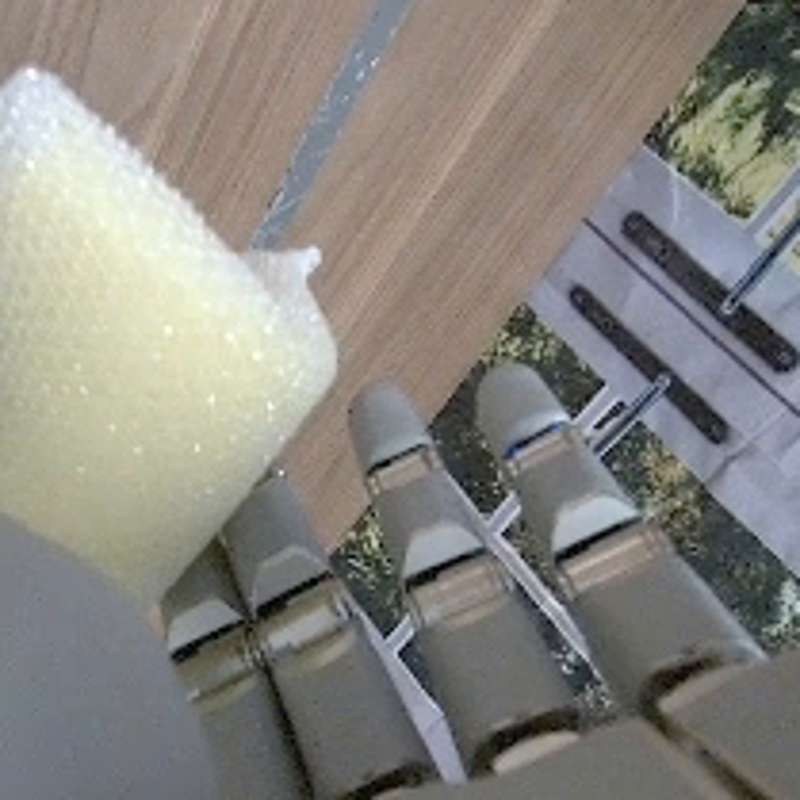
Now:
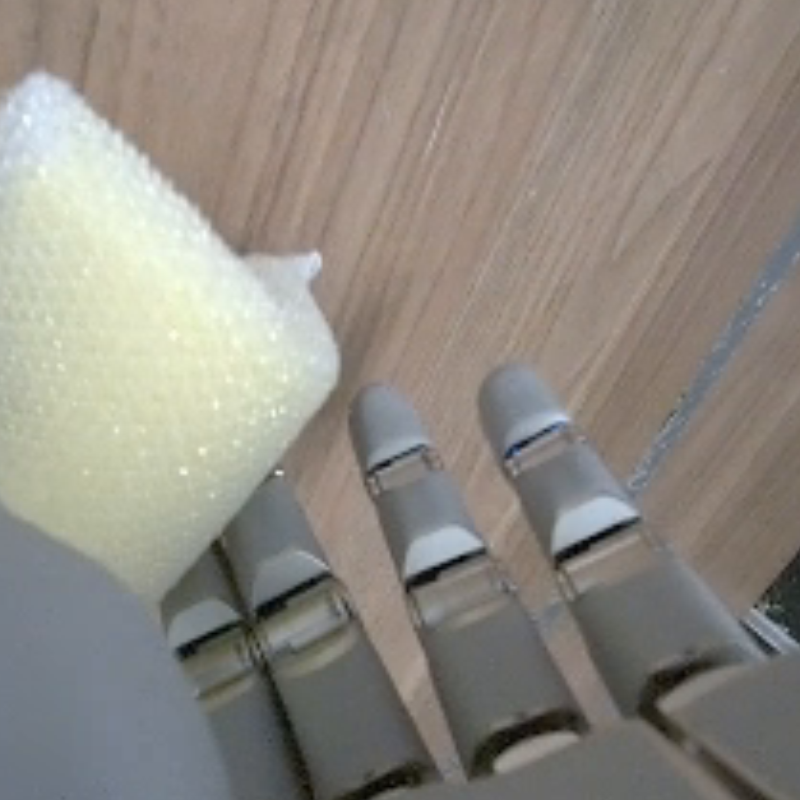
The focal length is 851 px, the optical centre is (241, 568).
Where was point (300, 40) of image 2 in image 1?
out of view
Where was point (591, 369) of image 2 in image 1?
[164, 107]
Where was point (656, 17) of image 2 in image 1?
out of view
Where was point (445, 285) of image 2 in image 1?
out of view
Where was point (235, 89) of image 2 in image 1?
out of view
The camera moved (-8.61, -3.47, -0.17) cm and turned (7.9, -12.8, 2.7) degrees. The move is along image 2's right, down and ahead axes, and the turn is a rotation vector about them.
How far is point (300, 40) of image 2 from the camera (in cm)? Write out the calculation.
In image 1: out of view, so can't triangulate
Depth ~ 16.5 cm
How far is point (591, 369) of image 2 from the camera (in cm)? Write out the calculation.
In image 1: (164, 107)
Lens distortion: small, but non-square pixels can throw off triangulation
Depth ~ 28.9 cm
